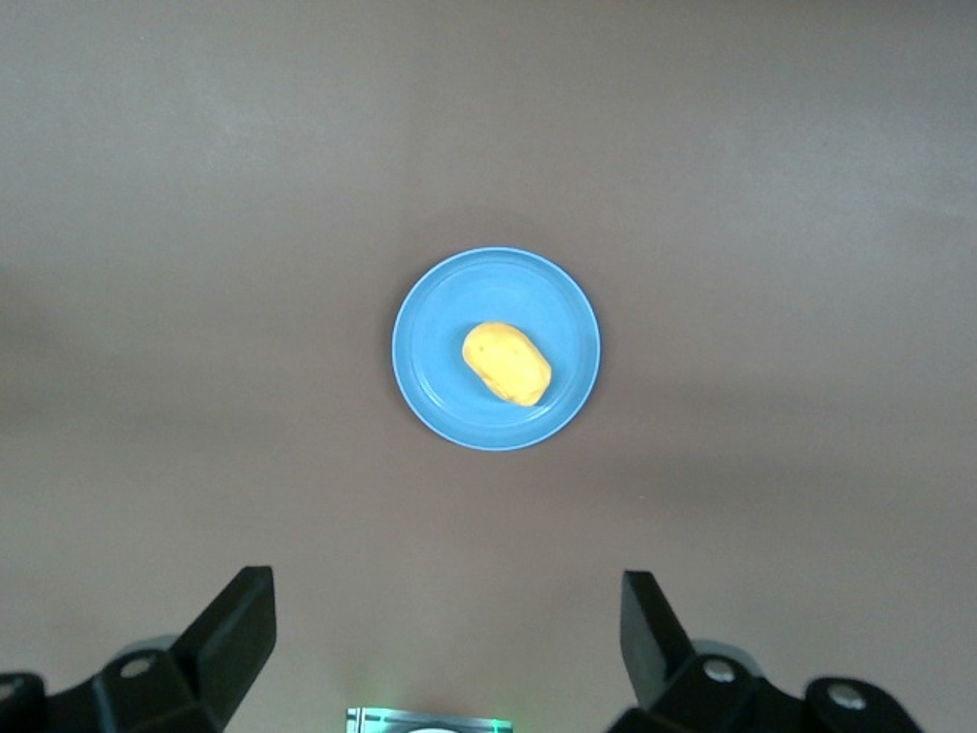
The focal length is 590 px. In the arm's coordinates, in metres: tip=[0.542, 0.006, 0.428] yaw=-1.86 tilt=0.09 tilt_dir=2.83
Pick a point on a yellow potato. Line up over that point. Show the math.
Yellow potato: at (499, 351)
Spot straight below the gripper: (476, 346)
Offset right in the image ≈ 0.021 m
Offset up in the image ≈ -0.004 m
Image right, in the arm's axes = (cos(yaw), sin(yaw)) = (cos(-1.86), sin(-1.86)) = (-0.285, -0.958)
Image up, in the arm's axes = (-sin(yaw), cos(yaw)) = (0.958, -0.285)
Move = offset right × image right + offset up × image up = 0.021 × (-0.285, -0.958) + (-0.004) × (0.958, -0.285) = (-0.010, -0.019) m
New position = tip + move = (0.542, 0.006) + (-0.010, -0.019) = (0.532, -0.013) m
Length of the move = √((-0.010)² + (-0.019)²) = 0.021 m
Lined up before the move (within 0.02 m)? 0.021 ≥ 0.02, so no
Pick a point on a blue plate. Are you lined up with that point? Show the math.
Blue plate: at (490, 283)
Spot straight below the gripper: (476, 346)
Offset right in the image ≈ 0.014 m
Offset up in the image ≈ 0.056 m
Image right, in the arm's axes = (cos(yaw), sin(yaw)) = (cos(-1.86), sin(-1.86)) = (-0.285, -0.958)
Image up, in the arm's axes = (-sin(yaw), cos(yaw)) = (0.958, -0.285)
Move = offset right × image right + offset up × image up = 0.014 × (-0.285, -0.958) + 0.056 × (0.958, -0.285) = (0.050, -0.029) m
New position = tip + move = (0.542, 0.006) + (0.050, -0.029) = (0.592, -0.023) m
Length of the move = √(0.050² + (-0.029)²) = 0.058 m
Lined up (within 0.02 m)? 0.058 ≥ 0.02, so no
